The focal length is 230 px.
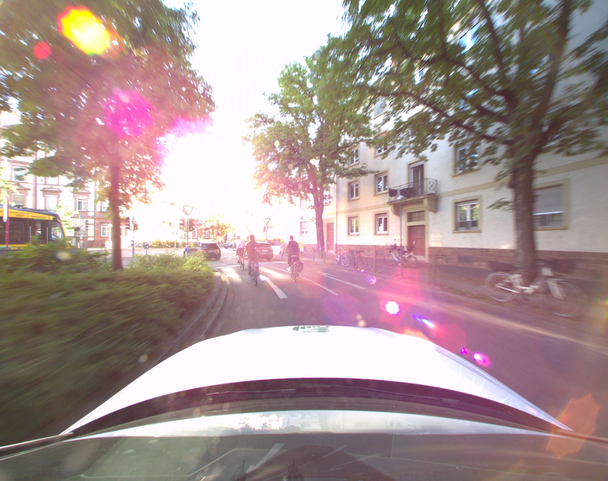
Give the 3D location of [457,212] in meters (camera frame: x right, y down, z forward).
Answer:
(8.07, -1.42, 12.29)

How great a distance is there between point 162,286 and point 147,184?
5.95 m

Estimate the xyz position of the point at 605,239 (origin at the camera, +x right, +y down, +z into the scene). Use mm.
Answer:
(9471, 21, 7252)

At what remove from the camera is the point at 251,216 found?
64.4m

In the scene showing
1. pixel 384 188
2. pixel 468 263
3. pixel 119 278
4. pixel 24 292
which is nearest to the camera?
pixel 24 292

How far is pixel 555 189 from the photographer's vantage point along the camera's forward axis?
8547mm

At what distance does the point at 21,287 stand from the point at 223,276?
6.13 m

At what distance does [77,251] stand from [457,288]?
36.7ft

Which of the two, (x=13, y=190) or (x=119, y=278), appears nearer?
(x=119, y=278)

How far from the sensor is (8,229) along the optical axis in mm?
11969

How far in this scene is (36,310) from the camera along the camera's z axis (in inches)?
107

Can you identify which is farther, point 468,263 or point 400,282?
point 468,263

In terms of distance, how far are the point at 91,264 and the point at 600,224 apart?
15.5 metres

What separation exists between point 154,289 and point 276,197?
18.7 metres

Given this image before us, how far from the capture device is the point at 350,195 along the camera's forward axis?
66.9 feet

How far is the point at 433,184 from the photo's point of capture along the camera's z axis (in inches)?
531

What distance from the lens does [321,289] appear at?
7076mm

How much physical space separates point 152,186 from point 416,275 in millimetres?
10800

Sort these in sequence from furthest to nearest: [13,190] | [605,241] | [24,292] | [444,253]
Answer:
[13,190], [444,253], [605,241], [24,292]

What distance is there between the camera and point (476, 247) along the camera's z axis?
1121 cm

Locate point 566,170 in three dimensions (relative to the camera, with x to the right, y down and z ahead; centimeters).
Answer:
(921, -240, 812)

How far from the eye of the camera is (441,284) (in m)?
7.50

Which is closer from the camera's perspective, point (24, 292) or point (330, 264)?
point (24, 292)
